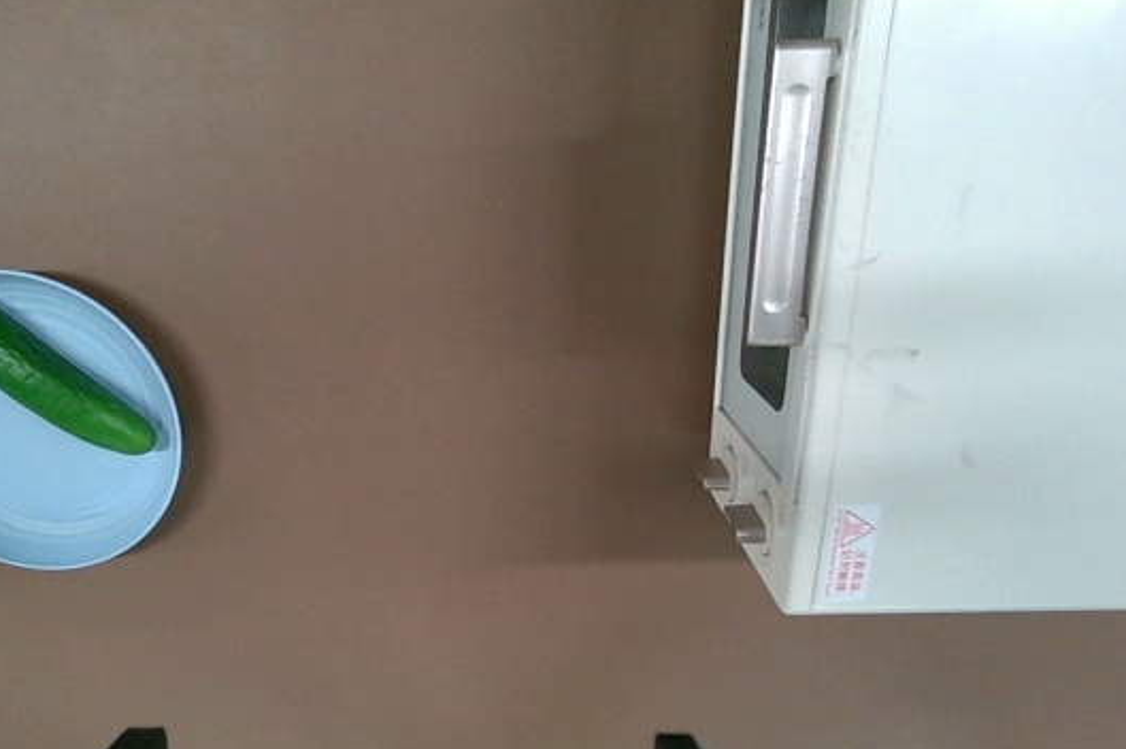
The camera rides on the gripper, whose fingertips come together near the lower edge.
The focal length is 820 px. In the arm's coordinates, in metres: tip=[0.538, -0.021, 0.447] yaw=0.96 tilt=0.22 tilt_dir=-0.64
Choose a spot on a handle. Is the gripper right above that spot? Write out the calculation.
Handle: at (801, 62)
Spot straight below the gripper: (468, 313)
Offset right in the image: about 0.149 m
Offset up in the image: about 0.139 m
Image right, in the arm's axes = (cos(yaw), sin(yaw)) = (cos(0.96), sin(0.96)) = (0.574, 0.819)
Image up, in the arm's axes = (-sin(yaw), cos(yaw)) = (-0.819, 0.574)
Move = offset right * image right + offset up * image up = 0.149 * (0.574, 0.819) + 0.139 * (-0.819, 0.574) = (-0.028, 0.202) m
Goal = tip + move = (0.538, -0.021) + (-0.028, 0.202) = (0.510, 0.181) m
Distance to move = sqrt((-0.028)^2 + 0.202^2) = 0.204 m
Lined up (within 0.02 m)? 0.204 >= 0.02, so no
